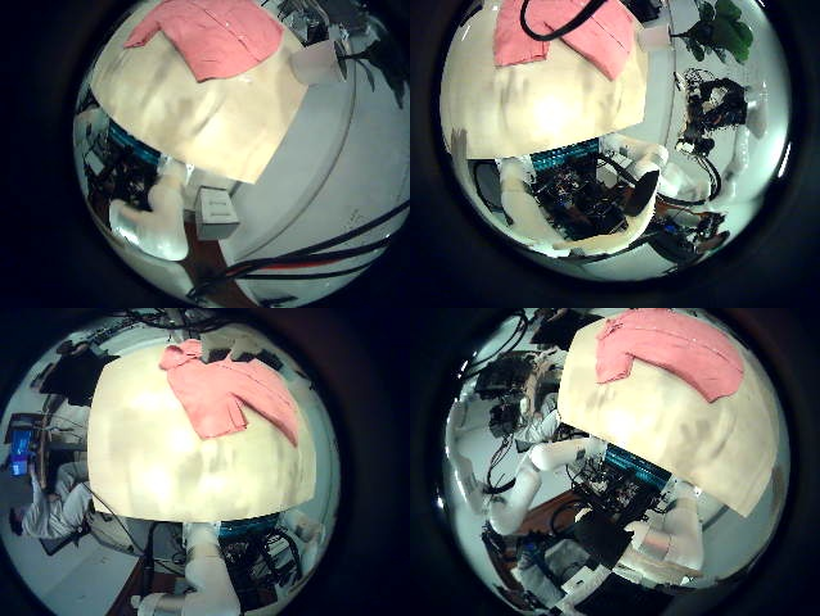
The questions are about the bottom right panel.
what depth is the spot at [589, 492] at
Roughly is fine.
Roughly 0.27 m.
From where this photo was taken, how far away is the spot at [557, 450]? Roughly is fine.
About 0.32 m from the camera.
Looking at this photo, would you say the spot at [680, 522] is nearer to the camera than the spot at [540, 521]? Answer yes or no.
yes
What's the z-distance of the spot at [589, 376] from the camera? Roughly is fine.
Looks like 0.37 m.
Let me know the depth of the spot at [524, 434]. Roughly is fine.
Its depth is about 1.03 m.
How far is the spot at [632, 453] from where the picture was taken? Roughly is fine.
I'd say 0.42 m.
